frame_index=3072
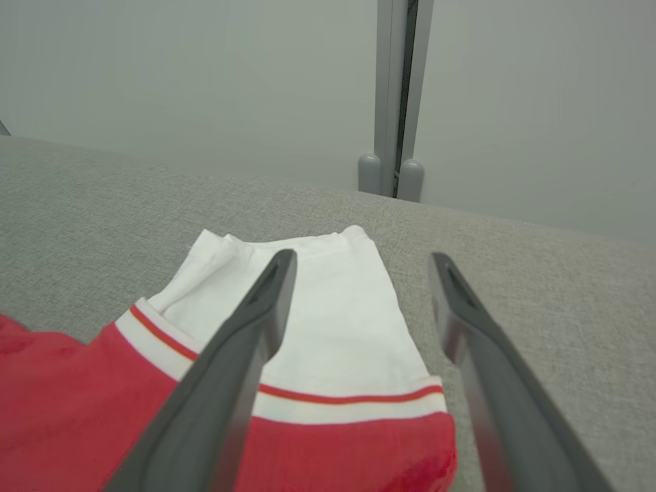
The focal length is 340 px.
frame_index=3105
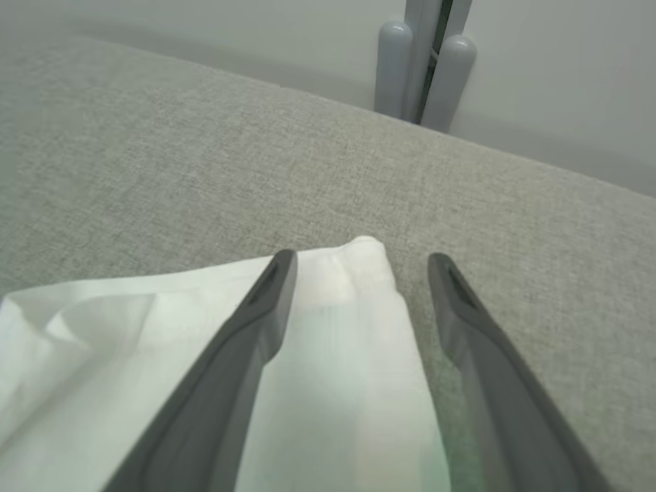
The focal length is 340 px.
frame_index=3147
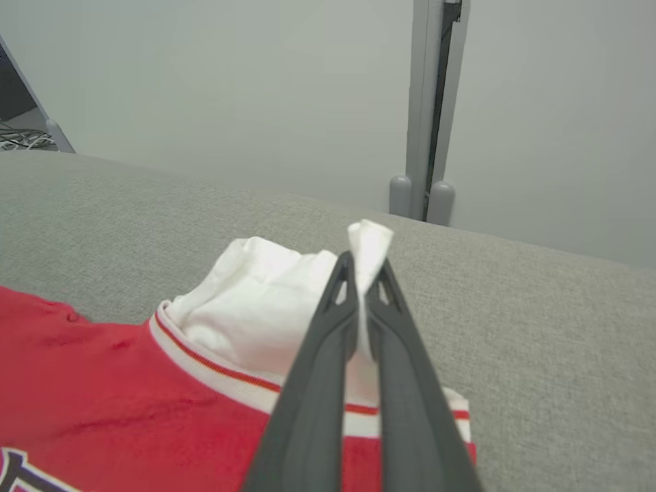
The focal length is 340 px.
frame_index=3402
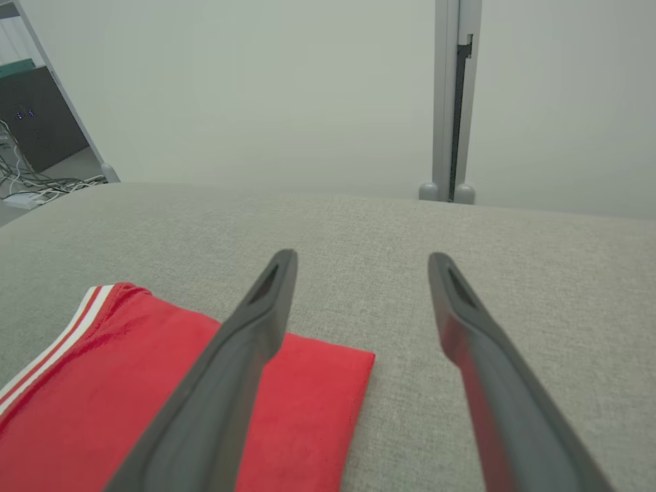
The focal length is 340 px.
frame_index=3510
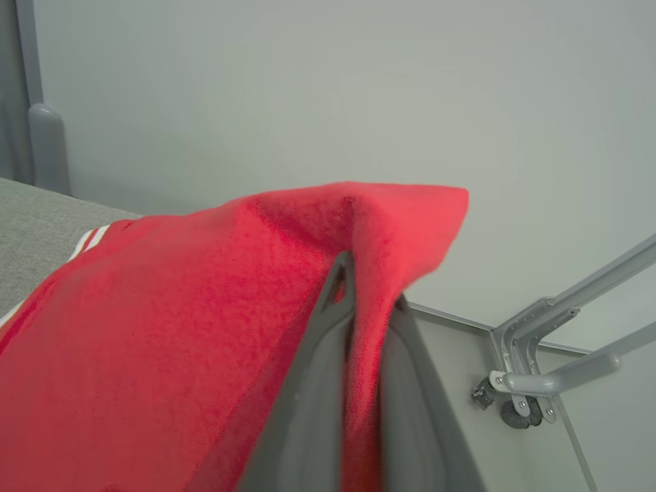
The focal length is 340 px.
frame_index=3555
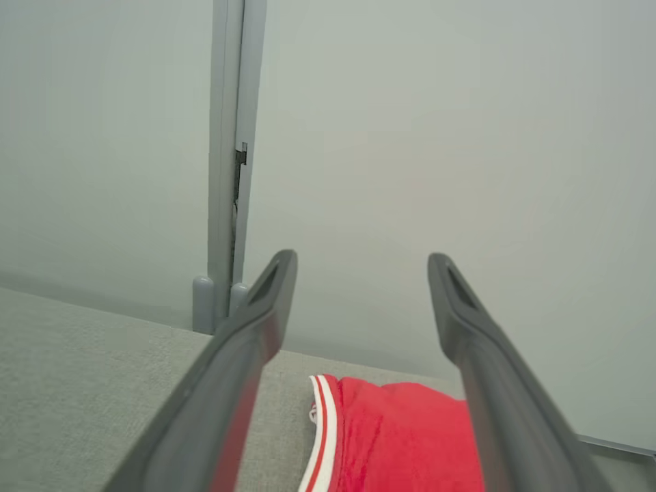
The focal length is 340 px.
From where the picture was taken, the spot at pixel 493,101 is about 17.2 in away.
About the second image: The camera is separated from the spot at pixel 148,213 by 5.7 in.
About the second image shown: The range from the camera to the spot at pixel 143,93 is 7.3 in.
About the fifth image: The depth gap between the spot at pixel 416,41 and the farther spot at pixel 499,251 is 10.1 in.
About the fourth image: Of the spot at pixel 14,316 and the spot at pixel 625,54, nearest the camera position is the spot at pixel 14,316.
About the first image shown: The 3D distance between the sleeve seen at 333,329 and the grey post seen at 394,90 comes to 16.1 in.
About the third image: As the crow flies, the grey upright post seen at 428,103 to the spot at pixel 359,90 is 4.2 in.
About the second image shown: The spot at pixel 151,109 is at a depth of 7.0 in.
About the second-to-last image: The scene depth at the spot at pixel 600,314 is 25.5 in.
